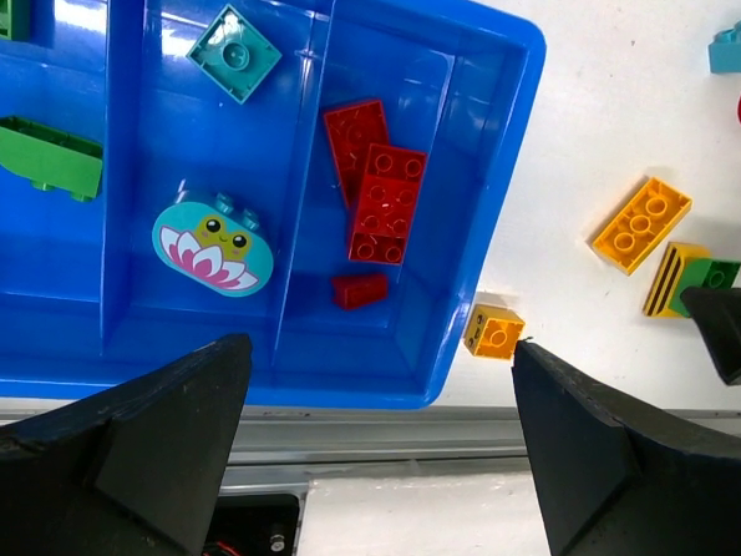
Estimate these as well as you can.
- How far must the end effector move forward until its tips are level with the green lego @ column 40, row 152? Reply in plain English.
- To be level with the green lego @ column 40, row 152, the gripper must still advance 10.2 cm.
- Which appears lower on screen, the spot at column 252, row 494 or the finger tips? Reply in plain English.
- In the 2D image, the spot at column 252, row 494 appears lower than the finger tips.
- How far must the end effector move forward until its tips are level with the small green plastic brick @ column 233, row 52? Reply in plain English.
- To be level with the small green plastic brick @ column 233, row 52, the gripper must still advance 15.2 cm.
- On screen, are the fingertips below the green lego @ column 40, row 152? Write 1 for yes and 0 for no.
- 1.
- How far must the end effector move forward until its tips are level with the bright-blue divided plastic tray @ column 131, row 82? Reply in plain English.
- To be level with the bright-blue divided plastic tray @ column 131, row 82, the gripper must still advance 13.6 cm.
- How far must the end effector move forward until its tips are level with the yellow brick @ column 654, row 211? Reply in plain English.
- To be level with the yellow brick @ column 654, row 211, the gripper must still advance 18.2 cm.
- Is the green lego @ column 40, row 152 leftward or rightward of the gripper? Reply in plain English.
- For alignment with the green lego @ column 40, row 152, the direction of travel is left.
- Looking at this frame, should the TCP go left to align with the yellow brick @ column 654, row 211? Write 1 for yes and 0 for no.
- 0
